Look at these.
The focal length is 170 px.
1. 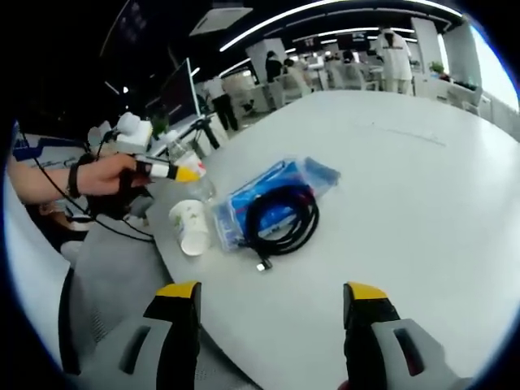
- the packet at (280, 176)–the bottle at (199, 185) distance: 17.4 centimetres
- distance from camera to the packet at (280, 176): 28.1 centimetres
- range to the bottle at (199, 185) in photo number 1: 33.9 centimetres
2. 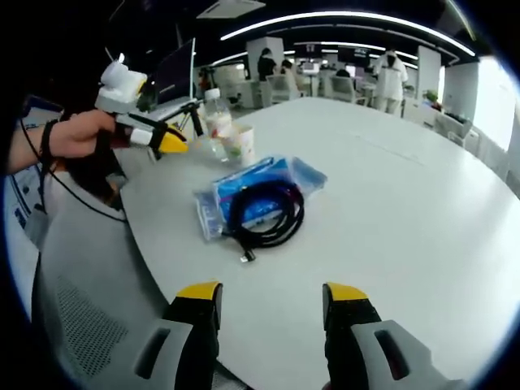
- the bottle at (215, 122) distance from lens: 33.4 centimetres
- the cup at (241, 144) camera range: 33.1 centimetres
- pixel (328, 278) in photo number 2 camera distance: 18.0 centimetres
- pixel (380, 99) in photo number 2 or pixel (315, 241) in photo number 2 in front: Pixel (315, 241) in photo number 2
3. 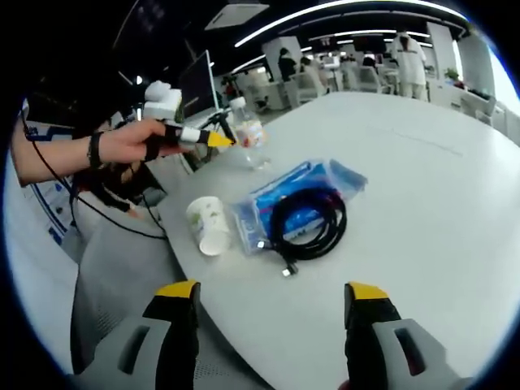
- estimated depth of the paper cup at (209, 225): 24.1 centimetres
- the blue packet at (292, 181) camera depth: 27.4 centimetres
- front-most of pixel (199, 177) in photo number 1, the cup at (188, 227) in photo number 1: The cup at (188, 227) in photo number 1
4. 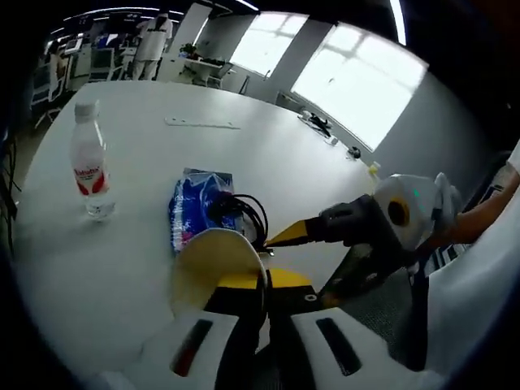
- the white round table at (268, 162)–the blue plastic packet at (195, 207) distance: 32.8 centimetres
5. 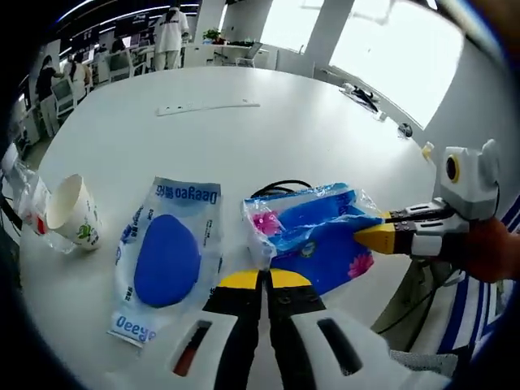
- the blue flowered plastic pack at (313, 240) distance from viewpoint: 14.1 centimetres
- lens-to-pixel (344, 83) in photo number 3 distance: 268.0 centimetres
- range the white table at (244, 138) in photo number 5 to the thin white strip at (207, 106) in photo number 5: 17.8 centimetres
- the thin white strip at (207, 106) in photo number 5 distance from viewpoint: 40.2 centimetres
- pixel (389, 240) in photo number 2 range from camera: 20.1 centimetres
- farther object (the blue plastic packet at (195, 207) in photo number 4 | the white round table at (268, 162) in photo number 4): The white round table
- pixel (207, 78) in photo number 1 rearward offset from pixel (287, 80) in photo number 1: 150.0 centimetres
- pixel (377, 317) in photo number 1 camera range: 5.7 centimetres
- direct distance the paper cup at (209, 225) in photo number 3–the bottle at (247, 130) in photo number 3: 22.0 centimetres
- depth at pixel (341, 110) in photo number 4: 221.5 centimetres
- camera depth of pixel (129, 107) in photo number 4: 39.7 centimetres
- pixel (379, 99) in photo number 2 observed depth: 184.2 centimetres
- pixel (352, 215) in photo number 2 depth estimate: 24.4 centimetres
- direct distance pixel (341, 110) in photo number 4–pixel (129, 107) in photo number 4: 263.4 centimetres
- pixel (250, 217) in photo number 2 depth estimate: 25.2 centimetres
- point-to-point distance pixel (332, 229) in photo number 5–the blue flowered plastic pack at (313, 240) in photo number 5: 2.4 centimetres
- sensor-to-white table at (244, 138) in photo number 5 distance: 34.0 centimetres
